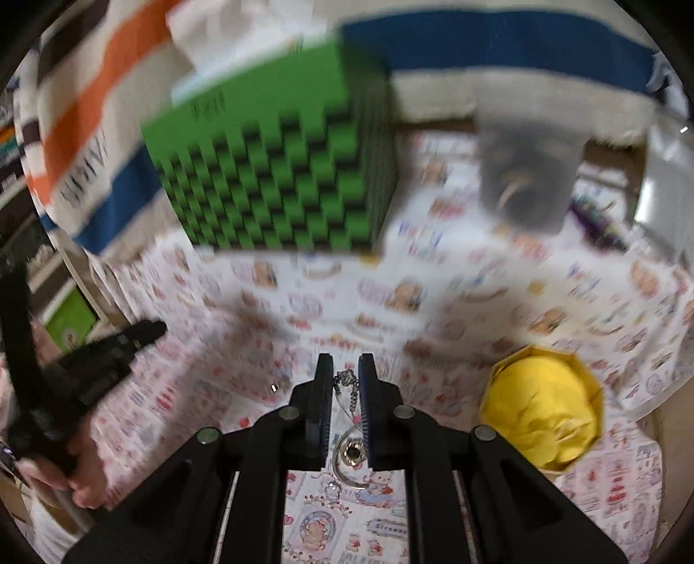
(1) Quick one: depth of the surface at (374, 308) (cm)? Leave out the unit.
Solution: 23.2
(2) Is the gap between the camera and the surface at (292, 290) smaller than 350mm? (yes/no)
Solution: yes
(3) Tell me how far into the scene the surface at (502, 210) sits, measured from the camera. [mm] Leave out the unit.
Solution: 161
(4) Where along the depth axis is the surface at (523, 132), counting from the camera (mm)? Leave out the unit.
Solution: 114
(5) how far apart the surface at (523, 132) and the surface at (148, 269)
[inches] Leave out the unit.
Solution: 18.9
